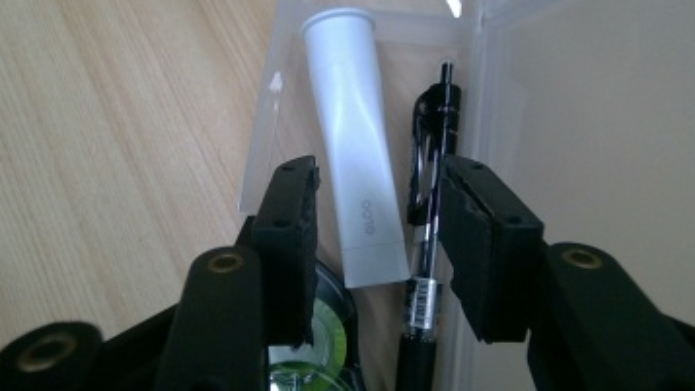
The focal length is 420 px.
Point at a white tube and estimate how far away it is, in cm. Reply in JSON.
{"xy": [343, 63], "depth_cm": 13.7}
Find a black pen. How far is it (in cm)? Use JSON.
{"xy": [437, 104], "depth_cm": 14.9}
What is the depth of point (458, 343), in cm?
14.1
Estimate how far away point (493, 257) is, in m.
0.07
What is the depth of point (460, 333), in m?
0.14
